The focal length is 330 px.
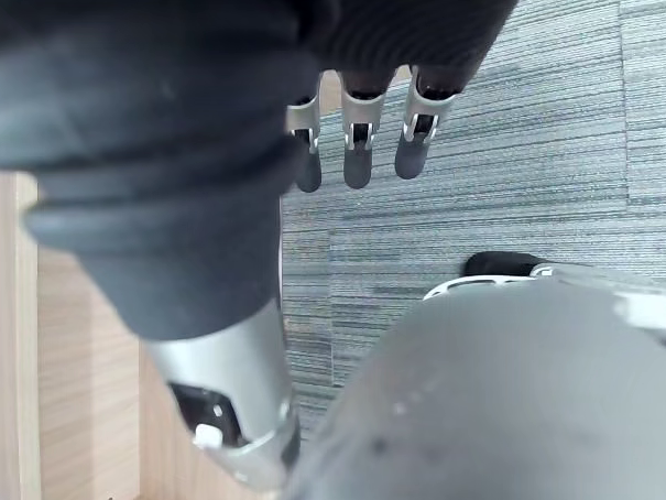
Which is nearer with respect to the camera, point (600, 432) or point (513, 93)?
point (600, 432)

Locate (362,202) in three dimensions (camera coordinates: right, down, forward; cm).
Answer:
(5.8, -9.6, 67.5)

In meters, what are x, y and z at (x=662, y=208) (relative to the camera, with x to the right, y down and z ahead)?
(0.477, -0.060, 0.501)

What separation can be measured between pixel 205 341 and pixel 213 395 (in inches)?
0.47

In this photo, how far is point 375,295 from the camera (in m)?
0.659

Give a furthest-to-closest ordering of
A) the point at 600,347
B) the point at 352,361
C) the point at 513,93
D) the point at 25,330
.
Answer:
the point at 352,361
the point at 513,93
the point at 25,330
the point at 600,347

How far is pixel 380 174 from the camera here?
2.172ft

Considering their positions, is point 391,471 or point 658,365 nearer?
point 391,471

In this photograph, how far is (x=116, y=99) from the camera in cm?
4.4

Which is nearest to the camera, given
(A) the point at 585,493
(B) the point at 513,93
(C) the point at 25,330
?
(A) the point at 585,493

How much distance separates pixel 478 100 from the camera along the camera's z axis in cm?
59.8

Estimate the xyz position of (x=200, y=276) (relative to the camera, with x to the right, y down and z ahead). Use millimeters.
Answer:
(-24, 5, 60)

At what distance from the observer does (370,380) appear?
11.8cm

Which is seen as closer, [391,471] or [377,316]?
[391,471]

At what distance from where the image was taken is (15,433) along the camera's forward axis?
30.4 cm

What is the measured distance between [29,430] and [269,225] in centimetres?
42.1

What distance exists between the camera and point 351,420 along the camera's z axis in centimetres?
10.4

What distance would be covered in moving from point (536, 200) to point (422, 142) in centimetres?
49.4

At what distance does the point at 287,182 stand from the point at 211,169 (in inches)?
0.63

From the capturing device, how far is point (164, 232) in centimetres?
5.3

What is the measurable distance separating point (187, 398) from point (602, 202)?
0.646 m

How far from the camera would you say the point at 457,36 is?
0.073 meters

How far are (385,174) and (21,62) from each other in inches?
25.40
